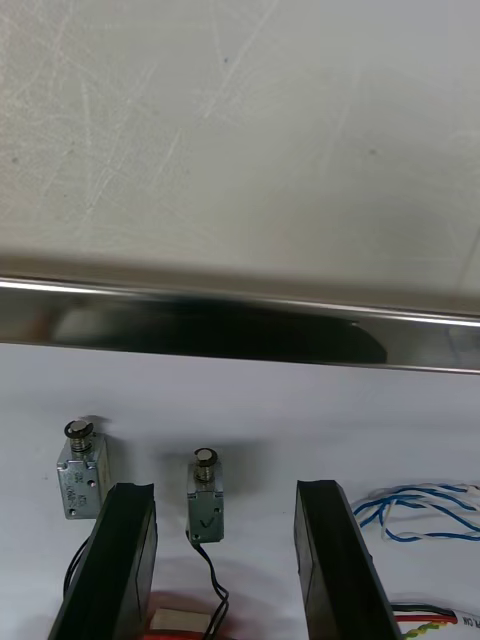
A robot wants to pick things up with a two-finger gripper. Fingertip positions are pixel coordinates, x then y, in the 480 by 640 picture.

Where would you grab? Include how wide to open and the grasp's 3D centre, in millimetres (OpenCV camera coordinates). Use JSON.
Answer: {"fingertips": [[151, 488], [260, 482]], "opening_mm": 32, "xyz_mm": [-7, 51, 114]}

